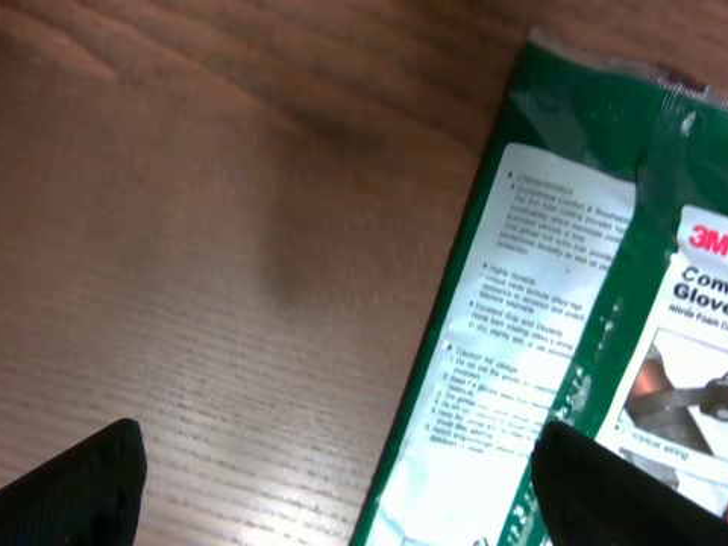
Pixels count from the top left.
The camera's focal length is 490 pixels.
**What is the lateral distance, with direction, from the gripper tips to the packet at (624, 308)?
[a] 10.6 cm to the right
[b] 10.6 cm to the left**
a

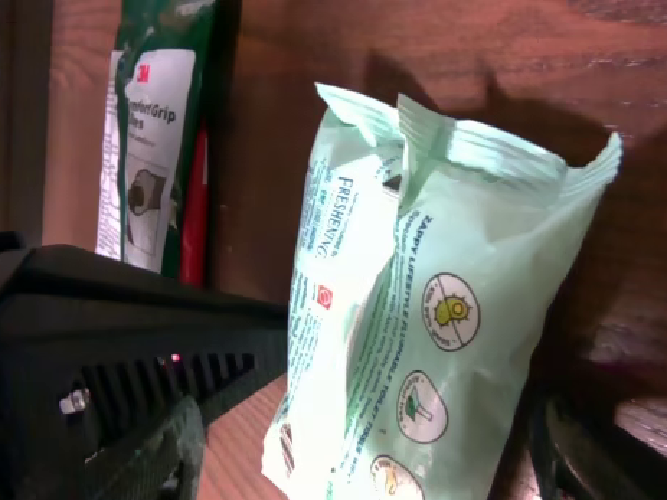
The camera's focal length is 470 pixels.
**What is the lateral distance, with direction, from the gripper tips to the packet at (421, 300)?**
1.2 cm to the right

